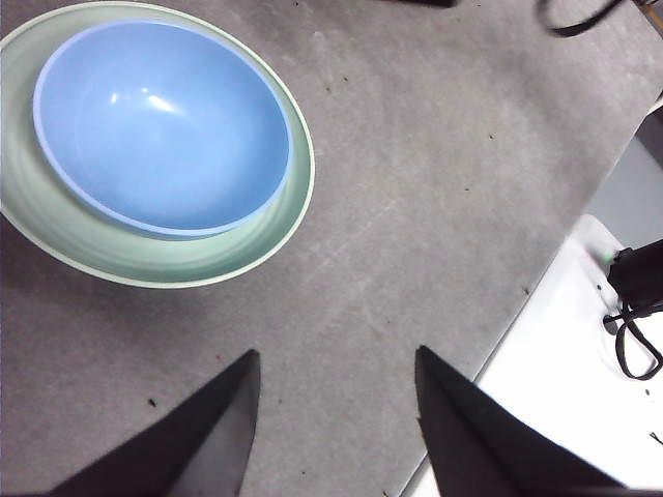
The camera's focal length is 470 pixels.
How should the gripper move sideways to line up with the blue bowl @ (160, 124): to the left or to the right? left
Up or down in the image: which way must the green plate @ (39, 206) move to reach the blue bowl @ (160, 124)? up
Toward which side of the frame must the blue bowl @ (160, 124) be moved to get to the green plate @ (39, 206)? Say left or right. left
Will moving the gripper forward by 40 centimeters undershoot the green plate @ (39, 206) at the fingertips? no
